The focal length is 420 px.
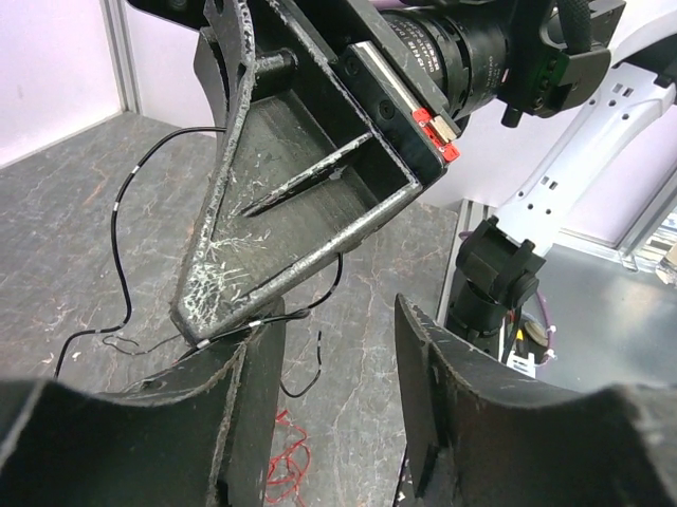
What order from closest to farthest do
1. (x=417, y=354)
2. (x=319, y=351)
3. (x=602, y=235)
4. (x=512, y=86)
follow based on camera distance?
(x=417, y=354), (x=512, y=86), (x=319, y=351), (x=602, y=235)

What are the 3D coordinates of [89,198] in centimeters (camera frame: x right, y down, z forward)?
(-38.5, -8.5, 61.9)

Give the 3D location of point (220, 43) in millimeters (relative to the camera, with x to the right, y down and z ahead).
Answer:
(-43, -73, 143)

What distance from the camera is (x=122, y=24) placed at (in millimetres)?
774

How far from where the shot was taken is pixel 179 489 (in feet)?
0.20

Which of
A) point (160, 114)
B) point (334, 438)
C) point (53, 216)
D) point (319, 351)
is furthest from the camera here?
point (160, 114)

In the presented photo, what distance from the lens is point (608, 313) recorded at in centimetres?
60.3

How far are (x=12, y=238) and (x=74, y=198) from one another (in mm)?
105

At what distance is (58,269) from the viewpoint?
50.8 cm

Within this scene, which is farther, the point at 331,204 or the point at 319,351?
the point at 319,351

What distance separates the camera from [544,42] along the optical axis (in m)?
0.20

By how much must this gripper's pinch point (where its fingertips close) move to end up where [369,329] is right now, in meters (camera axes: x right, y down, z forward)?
(0.033, 0.073, 0.367)

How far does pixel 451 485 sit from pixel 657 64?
17.78 inches

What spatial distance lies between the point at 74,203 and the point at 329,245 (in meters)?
0.63

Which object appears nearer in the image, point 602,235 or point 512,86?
point 512,86

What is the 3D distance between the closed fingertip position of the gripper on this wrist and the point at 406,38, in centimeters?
10.7

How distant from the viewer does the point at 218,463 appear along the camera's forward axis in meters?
0.07

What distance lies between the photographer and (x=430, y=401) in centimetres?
8.8

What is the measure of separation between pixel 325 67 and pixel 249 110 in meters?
0.03

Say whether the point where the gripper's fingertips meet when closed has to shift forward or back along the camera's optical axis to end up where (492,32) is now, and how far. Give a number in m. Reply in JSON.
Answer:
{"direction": "forward", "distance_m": 0.047}

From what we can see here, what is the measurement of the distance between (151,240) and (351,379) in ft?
1.11

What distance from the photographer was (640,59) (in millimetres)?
379

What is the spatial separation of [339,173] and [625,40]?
0.860ft

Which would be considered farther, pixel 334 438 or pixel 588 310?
pixel 588 310

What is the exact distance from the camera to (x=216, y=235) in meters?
0.11

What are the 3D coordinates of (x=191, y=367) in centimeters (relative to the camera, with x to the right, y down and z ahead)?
(-3.2, 2.4, 8.6)

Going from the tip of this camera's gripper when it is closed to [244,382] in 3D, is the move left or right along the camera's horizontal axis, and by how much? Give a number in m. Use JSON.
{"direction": "left", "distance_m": 0.019}
